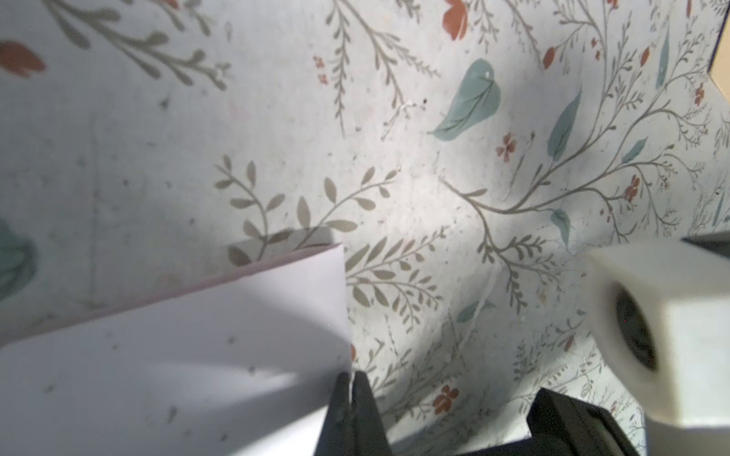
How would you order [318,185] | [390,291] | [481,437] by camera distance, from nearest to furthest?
[318,185], [390,291], [481,437]

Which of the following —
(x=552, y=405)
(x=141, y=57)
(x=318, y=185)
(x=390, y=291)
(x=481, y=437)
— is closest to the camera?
(x=141, y=57)

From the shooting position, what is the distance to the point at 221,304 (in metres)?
0.074

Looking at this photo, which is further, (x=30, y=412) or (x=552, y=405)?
(x=552, y=405)

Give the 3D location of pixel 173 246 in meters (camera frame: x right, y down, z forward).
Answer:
(-0.044, 0.004, 0.068)

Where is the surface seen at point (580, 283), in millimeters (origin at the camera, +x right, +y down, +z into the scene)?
(121, 29, 182)

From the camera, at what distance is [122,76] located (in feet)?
0.185

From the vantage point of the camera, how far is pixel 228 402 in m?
0.080

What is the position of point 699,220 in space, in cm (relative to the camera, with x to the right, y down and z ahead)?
(28.1, -0.7, 27.4)

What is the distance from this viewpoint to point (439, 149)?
0.104 meters

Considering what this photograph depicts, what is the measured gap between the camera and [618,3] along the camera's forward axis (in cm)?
13.9

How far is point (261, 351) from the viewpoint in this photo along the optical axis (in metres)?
0.082

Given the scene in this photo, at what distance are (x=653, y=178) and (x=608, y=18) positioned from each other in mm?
114

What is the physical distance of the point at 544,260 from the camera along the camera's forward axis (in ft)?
0.511

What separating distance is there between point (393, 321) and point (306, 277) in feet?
0.133

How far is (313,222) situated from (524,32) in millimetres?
101

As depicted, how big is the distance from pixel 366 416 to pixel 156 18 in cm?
9.3

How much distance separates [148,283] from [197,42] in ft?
0.165

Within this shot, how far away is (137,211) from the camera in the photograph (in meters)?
0.063

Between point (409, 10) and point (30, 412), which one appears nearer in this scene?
point (30, 412)

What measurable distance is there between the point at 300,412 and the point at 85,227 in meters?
0.072

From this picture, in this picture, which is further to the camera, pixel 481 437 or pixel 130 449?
pixel 481 437

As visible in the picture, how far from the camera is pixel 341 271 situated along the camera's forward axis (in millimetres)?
91
